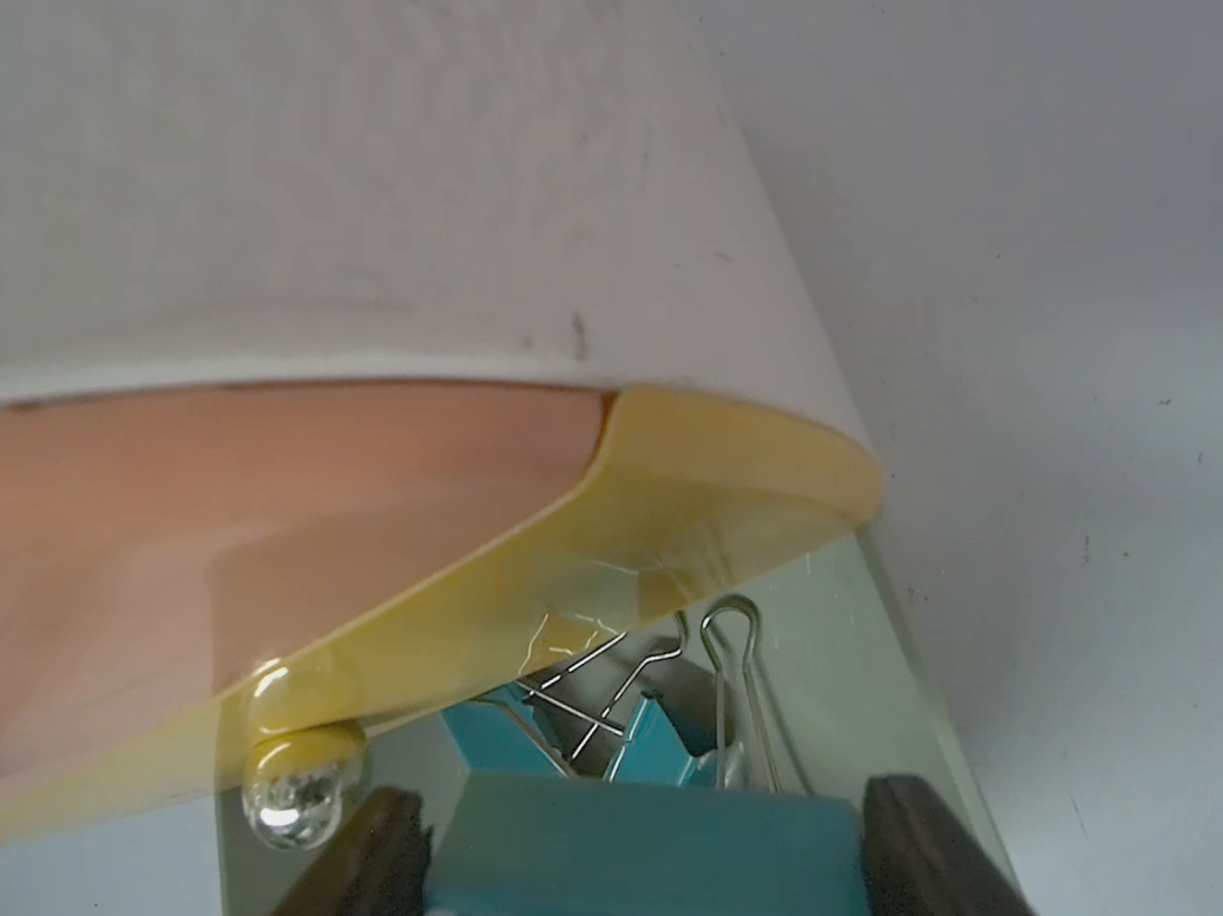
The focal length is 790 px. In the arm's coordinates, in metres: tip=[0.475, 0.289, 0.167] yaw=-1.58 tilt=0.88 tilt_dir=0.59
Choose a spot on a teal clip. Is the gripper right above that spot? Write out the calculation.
Teal clip: at (638, 890)
Spot straight below the gripper: (615, 809)
Error right in the image ≈ 0.010 m
Error up in the image ≈ -0.003 m
Image right, in the arm's axes = (cos(yaw), sin(yaw)) = (cos(-1.58), sin(-1.58)) = (-0.009, -1.000)
Image up, in the arm's axes = (-sin(yaw), cos(yaw)) = (1.000, -0.009)
Move = error right * image right + error up * image up = 0.010 * (-0.009, -1.000) + (-0.003) * (1.000, -0.009) = (-0.003, -0.010) m
Goal = tip + move = (0.475, 0.289) + (-0.003, -0.010) = (0.472, 0.279) m
Distance to move = sqrt((-0.003)^2 + (-0.010)^2) = 0.010 m
Lined up (within 0.02 m)? 0.010 < 0.02, so yes
